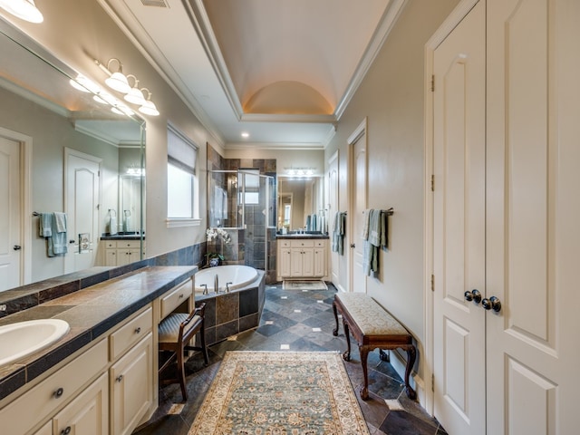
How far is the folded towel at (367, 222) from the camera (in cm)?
228.5
